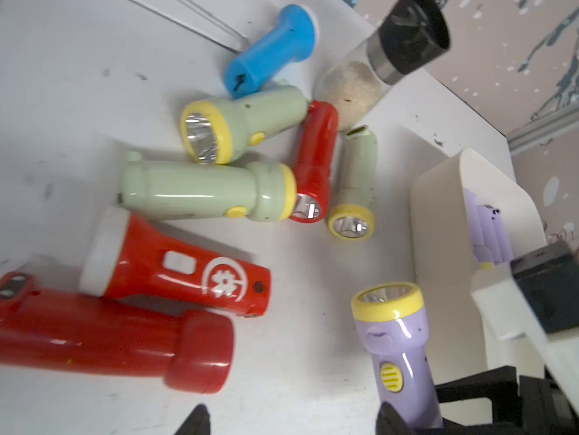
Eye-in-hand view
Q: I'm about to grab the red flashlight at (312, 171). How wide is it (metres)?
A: About 0.033 metres across.
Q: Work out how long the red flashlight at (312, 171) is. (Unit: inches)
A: Somewhere around 4.7 inches.
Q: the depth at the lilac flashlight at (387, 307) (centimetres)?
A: 17.4 centimetres.
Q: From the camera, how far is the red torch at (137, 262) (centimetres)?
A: I'd estimate 15.9 centimetres.
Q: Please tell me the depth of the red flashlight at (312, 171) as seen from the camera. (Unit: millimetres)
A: Estimated at 255 millimetres.
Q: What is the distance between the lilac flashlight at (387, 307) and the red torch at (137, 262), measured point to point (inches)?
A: Estimated: 5.6 inches.
